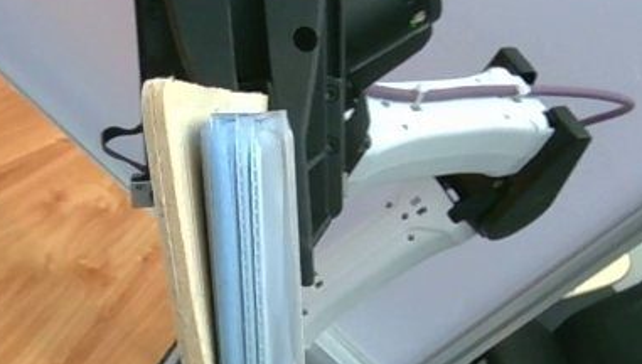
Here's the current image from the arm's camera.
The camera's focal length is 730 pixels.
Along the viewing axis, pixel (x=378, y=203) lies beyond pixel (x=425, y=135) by 0.171 meters.
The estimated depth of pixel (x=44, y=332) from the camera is 0.646 meters.
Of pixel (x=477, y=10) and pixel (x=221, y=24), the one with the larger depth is pixel (x=477, y=10).
